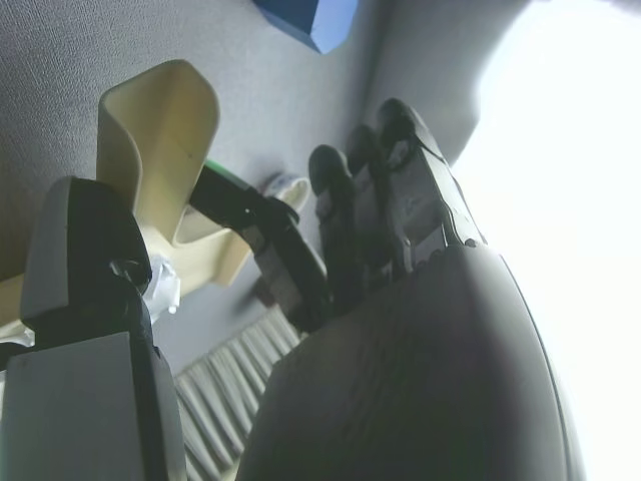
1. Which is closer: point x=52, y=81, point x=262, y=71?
Point x=52, y=81 is closer.
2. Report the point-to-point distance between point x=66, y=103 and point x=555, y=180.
I'd say 31.4 centimeters.
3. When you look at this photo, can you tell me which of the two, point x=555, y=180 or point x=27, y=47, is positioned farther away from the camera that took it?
I'd go with point x=555, y=180.
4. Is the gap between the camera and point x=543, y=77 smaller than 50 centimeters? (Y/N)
Y
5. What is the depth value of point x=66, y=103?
The camera is 11.9 centimeters from point x=66, y=103.
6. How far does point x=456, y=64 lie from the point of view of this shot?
Its depth is about 23.4 centimeters.
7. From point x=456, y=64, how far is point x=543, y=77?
Estimated: 5.8 centimeters.
